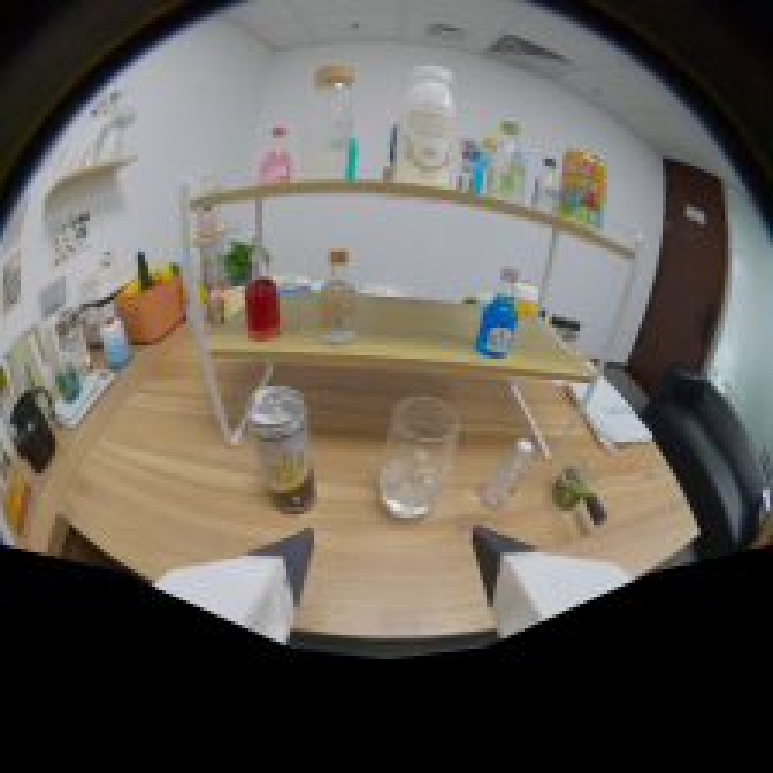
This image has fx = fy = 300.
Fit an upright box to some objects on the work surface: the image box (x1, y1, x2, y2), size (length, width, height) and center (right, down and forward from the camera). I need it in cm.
silver beverage can: [248, 386, 317, 514]; [5.1, 4.8, 14.3]; [-9.9, 7.8, 28.8] cm
clear drinking glass: [380, 397, 459, 518]; [6.6, 6.5, 13.5]; [3.0, 8.5, 30.3] cm

